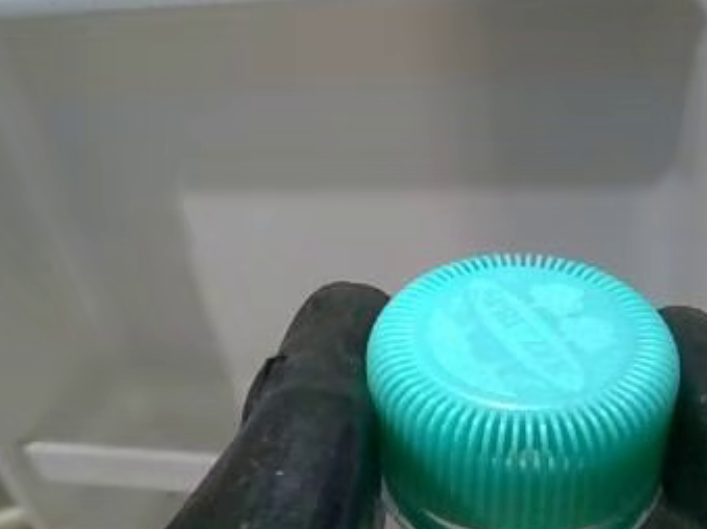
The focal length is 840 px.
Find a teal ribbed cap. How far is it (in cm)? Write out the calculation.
Position in the image: (522, 371)
Endpoints: (378, 412), (670, 412)
Span in pixels = 670 − 378 = 292 px
True span ≈ 2.7 cm
Depth = focal length × true span ÷ span in pixels = 840 × 2.7 ÷ 292 = 7.8 cm
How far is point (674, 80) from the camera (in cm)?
30.7
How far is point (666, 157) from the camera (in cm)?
32.9
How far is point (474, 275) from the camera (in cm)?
8.8
